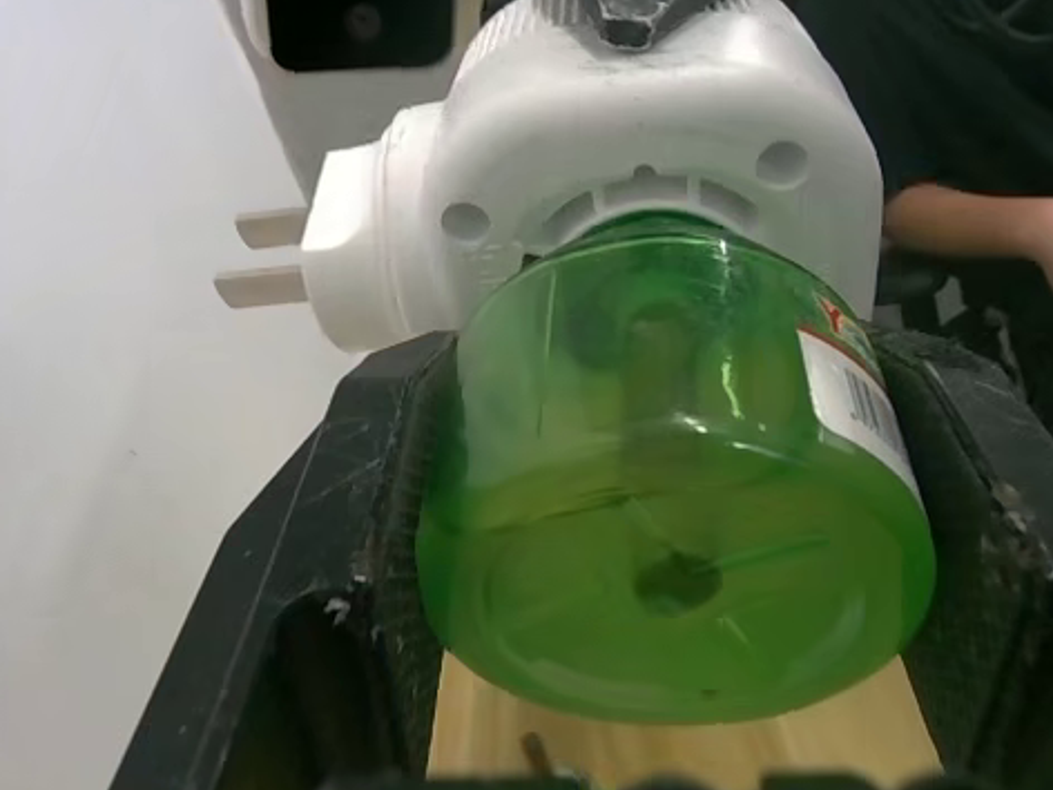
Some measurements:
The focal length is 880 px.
> I need the 3D location of the green bottle in the camera's coordinate frame (x forward, y left, z up). What is it in mm?
(71, -8, -19)
